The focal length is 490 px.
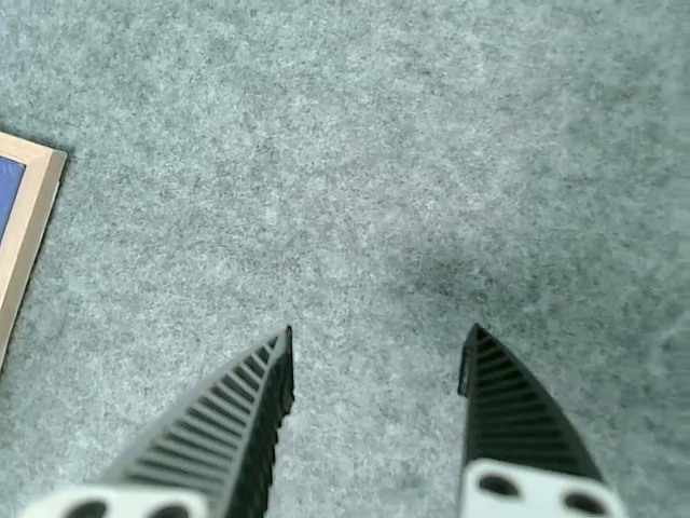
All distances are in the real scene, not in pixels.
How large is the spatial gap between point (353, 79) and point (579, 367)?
12.6 cm

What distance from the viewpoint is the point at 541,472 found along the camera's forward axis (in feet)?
0.249

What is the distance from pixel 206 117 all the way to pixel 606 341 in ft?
0.525

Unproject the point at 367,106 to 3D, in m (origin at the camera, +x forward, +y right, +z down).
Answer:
(0.173, 0.012, -0.052)

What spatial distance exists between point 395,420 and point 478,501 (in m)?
0.105

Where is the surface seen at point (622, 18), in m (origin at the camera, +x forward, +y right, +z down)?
(0.162, 0.095, -0.077)

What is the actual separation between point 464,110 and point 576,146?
0.038 metres

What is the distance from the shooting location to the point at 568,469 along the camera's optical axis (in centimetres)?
7.7

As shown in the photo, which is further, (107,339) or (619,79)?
(107,339)

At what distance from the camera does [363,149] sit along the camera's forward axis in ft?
0.566

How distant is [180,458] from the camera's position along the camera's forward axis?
8.1 cm

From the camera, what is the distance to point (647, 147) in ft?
0.524

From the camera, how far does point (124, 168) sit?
18.4 cm

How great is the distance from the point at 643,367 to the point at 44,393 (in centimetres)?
21.8

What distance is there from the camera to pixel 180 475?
0.256 feet

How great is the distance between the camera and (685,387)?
16.5cm

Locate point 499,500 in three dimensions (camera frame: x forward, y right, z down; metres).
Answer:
(0.070, 0.024, 0.035)

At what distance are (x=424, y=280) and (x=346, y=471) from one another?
73mm

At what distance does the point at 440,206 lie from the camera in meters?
0.168
